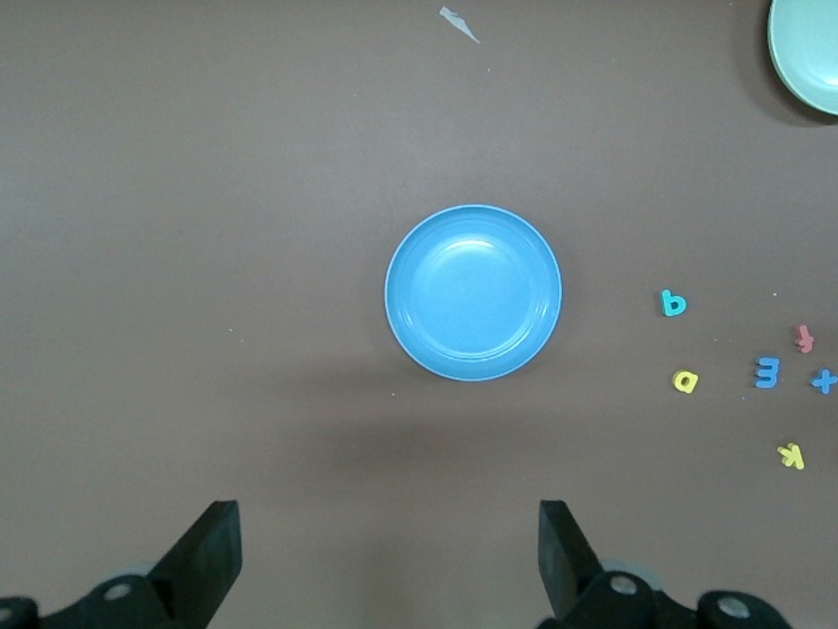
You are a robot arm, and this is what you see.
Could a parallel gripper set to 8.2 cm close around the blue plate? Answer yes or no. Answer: no
